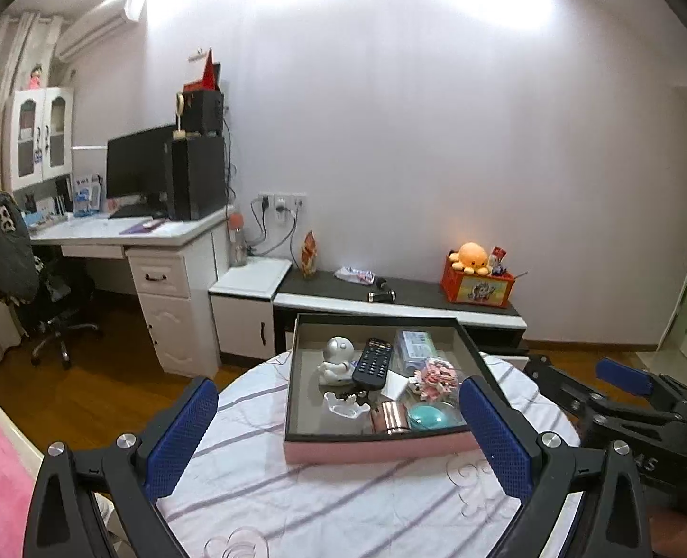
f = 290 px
depth reading for the white desk @ [153, 247] - 95.7 cm
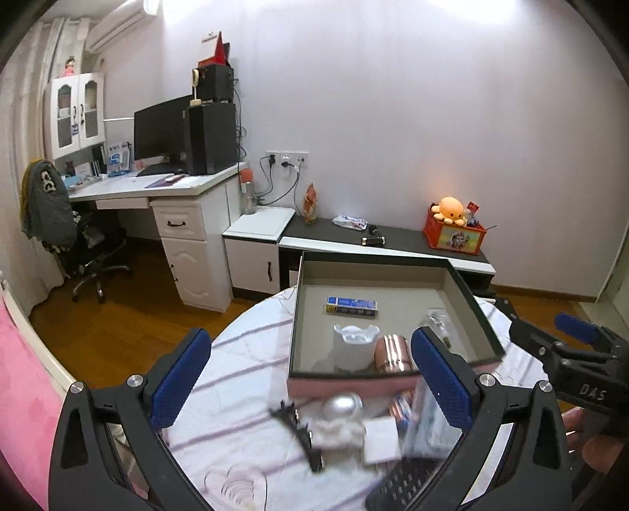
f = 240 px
depth reading for the copper cup @ [393, 354] - 25.9 cm
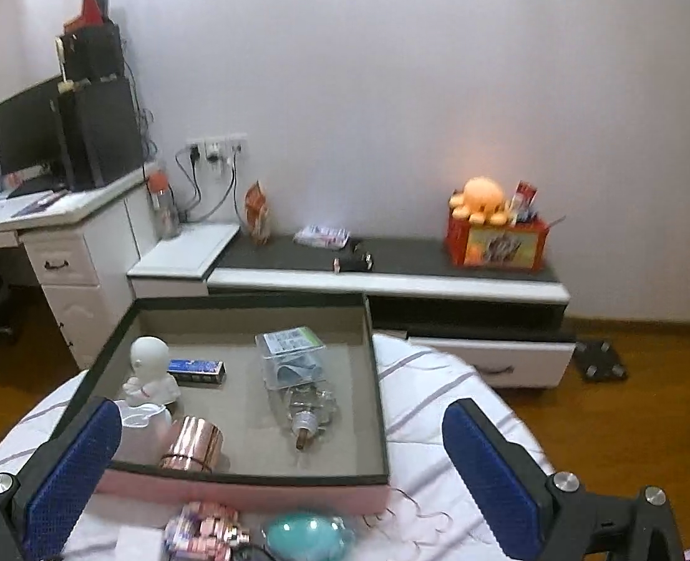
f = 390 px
depth reading for the copper-coloured metal cup @ [193, 443] - 26.9 cm
